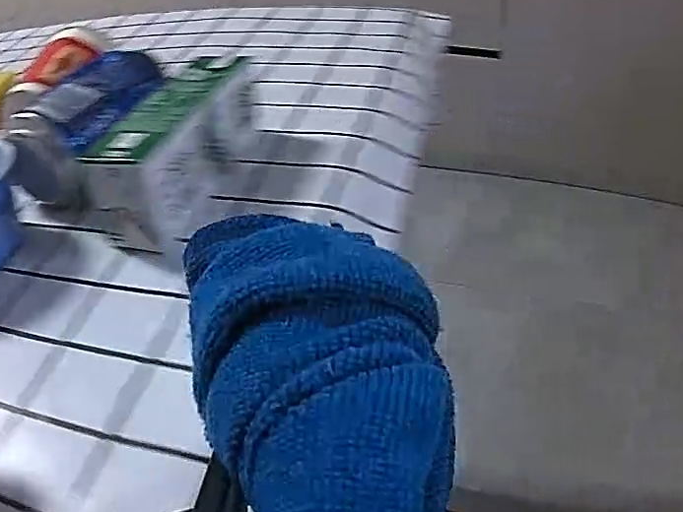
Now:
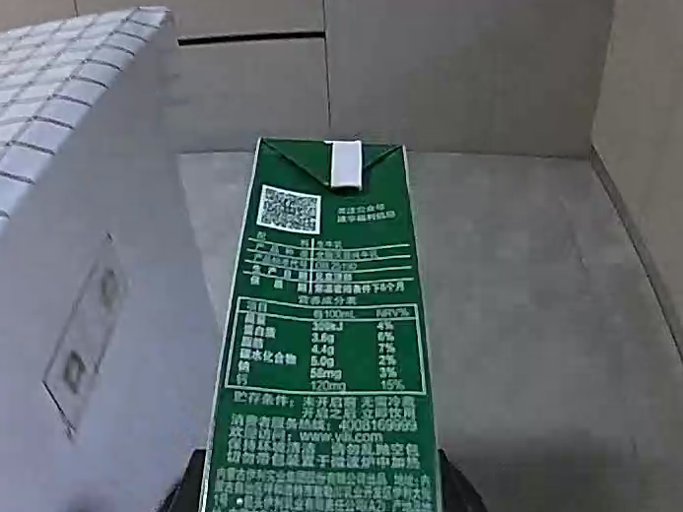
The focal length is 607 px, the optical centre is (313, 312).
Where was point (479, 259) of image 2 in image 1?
[635, 311]
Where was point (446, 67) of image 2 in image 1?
[615, 105]
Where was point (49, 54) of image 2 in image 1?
[324, 46]
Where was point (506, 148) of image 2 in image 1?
[659, 194]
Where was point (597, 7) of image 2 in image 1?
out of view
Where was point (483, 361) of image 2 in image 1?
[637, 420]
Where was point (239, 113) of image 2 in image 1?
hidden
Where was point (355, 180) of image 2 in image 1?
moved
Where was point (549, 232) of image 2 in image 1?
out of view
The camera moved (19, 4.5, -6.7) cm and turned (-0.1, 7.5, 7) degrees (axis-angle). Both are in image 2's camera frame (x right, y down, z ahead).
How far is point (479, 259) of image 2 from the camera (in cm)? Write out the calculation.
Match in image 1: (635, 311)
Lens distortion: too large to triangulate
Estimated depth: about 155.9 cm
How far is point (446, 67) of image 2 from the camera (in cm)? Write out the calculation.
Match in image 1: (615, 105)
Lens distortion: too large to triangulate
Estimated depth: about 169.6 cm
